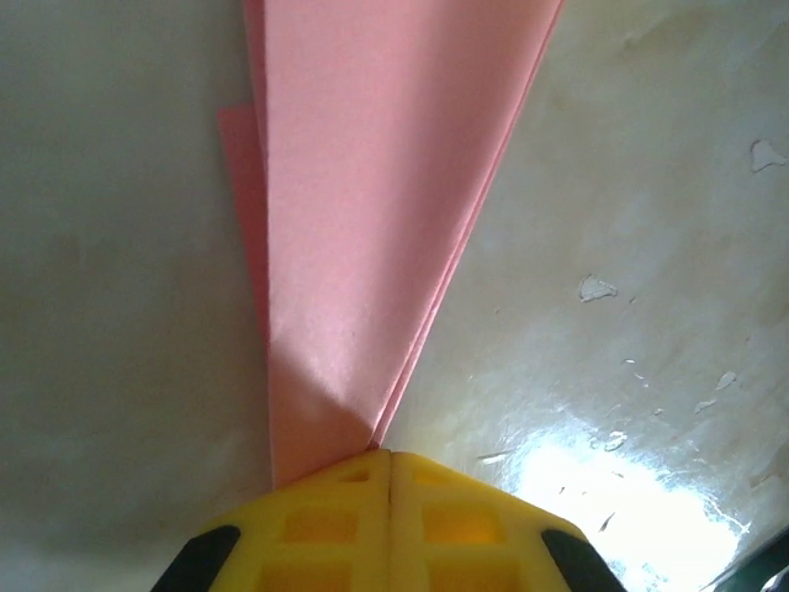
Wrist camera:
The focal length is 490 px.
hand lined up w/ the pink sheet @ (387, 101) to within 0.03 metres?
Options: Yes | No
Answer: No
